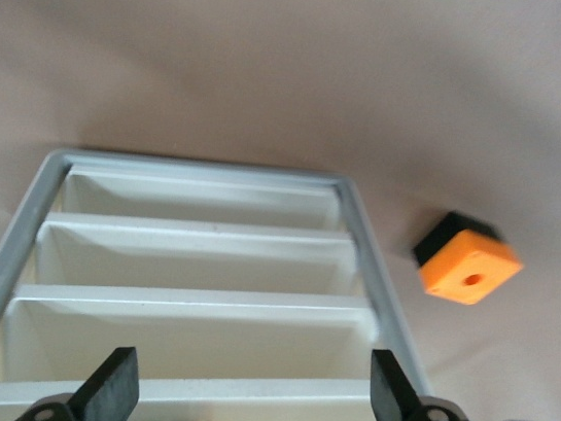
Prompt: how much further back is the yellow button at (468, 269) compared to the spot at (280, 383)
Response: 0.189 m.

Prompt: Is the spot at (555, 23) in excess of 0.6 m from the lens? Write 1 for yes and 0 for no.
Response: 0

Prompt: The yellow button at (468, 269) to the spot at (280, 383), how far?
Response: 0.282 m.

Prompt: depth from camera for the spot at (13, 415)
Response: 0.211 m.

